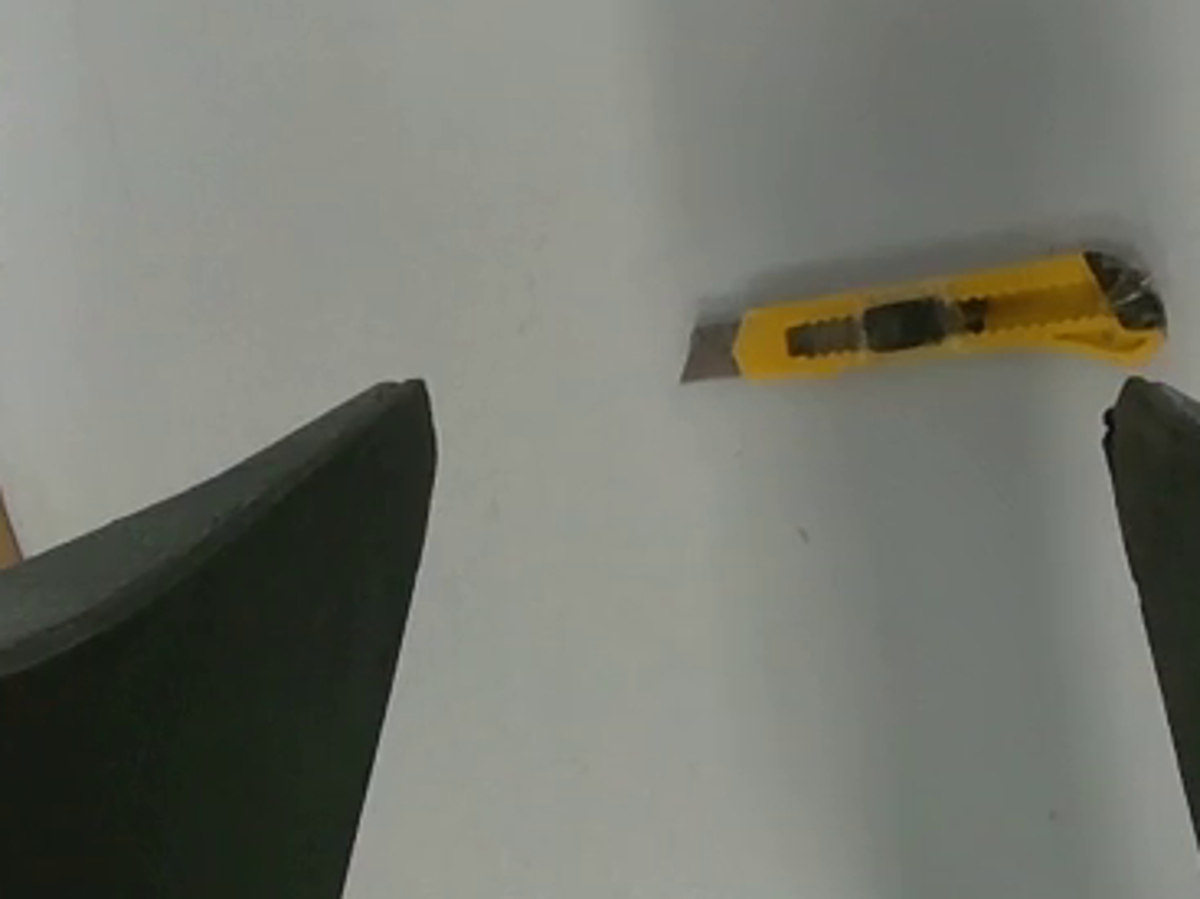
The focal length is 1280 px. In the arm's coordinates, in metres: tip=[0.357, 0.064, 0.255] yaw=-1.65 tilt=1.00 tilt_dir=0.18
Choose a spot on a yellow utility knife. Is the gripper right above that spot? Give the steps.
Yellow utility knife: pixel (1080, 302)
Spot straight below the gripper: (1085, 365)
Offset right in the picture ≈ 0.001 m
Offset up in the picture ≈ 0.018 m
Picture right, in the arm's axes = (cos(yaw), sin(yaw)) = (cos(-1.65), sin(-1.65)) = (-0.079, -0.997)
Picture up, in the arm's axes = (-sin(yaw), cos(yaw)) = (0.997, -0.079)
Move = offset right · picture right + offset up · picture up = 0.001 · (-0.079, -0.997) + 0.018 · (0.997, -0.079) = (0.018, -0.002) m
Goal = tip + move = (0.357, 0.064) + (0.018, -0.002) = (0.375, 0.062) m
Distance to move = √(0.018² + (-0.002)²) = 0.018 m
Lined up (within 0.02 m)? 0.018 < 0.02, so yes
